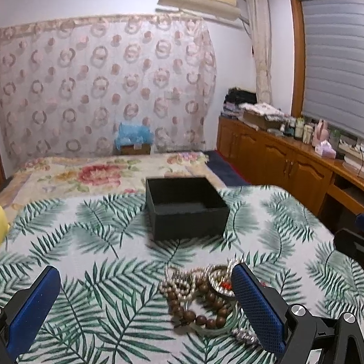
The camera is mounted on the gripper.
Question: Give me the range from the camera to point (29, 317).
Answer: 5.6 cm

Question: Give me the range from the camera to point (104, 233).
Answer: 34.3 cm

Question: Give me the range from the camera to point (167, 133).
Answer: 226.6 cm

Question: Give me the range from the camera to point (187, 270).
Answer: 29.1 cm

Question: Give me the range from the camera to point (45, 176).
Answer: 108.2 cm

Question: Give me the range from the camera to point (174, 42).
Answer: 188.4 cm

